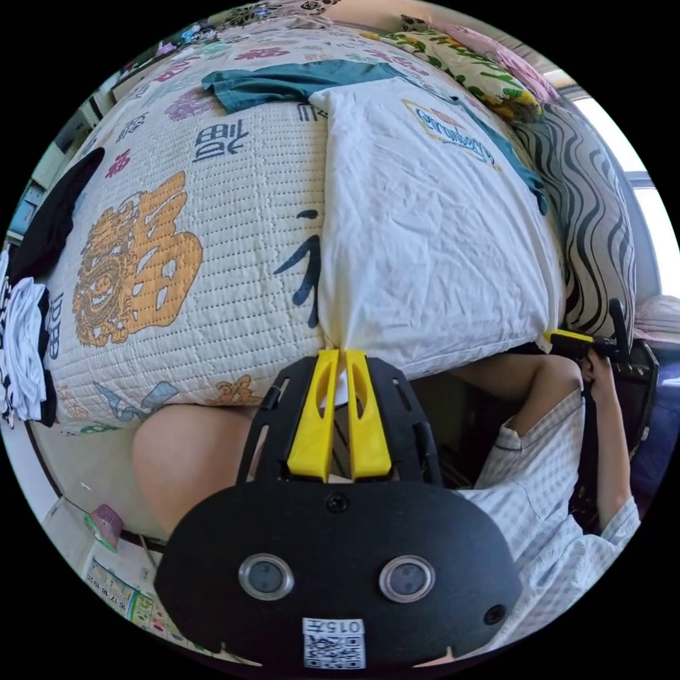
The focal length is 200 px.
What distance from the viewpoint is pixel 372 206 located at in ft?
0.525

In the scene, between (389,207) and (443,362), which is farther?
(443,362)

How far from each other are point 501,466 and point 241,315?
483 millimetres

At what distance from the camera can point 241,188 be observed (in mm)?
133

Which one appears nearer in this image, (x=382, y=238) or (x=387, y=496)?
(x=387, y=496)

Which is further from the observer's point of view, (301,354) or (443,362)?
(443,362)

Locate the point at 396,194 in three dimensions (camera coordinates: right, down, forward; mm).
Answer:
(55, -157, 165)

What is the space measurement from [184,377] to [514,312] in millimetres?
430

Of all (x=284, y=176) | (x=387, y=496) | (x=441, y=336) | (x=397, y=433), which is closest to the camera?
(x=387, y=496)

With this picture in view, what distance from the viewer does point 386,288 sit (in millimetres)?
174

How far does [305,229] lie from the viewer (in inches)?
5.97

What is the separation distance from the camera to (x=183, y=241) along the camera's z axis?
0.126 meters

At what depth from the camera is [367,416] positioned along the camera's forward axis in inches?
3.10

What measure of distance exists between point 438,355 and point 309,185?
0.736 ft

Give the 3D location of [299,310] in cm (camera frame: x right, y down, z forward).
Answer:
(-3.5, -2.9, 15.6)

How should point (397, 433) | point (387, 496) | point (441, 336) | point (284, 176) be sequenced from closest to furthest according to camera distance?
1. point (387, 496)
2. point (397, 433)
3. point (284, 176)
4. point (441, 336)

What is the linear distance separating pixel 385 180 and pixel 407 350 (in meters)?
0.179

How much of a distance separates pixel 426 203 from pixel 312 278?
15.9cm

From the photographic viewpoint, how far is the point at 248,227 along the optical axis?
0.139 meters

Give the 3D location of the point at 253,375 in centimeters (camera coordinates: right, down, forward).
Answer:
(-7.7, 2.4, 15.9)

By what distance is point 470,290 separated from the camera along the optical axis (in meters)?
0.204

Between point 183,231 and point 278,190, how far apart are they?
9.5 centimetres

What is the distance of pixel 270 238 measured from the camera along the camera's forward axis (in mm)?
144
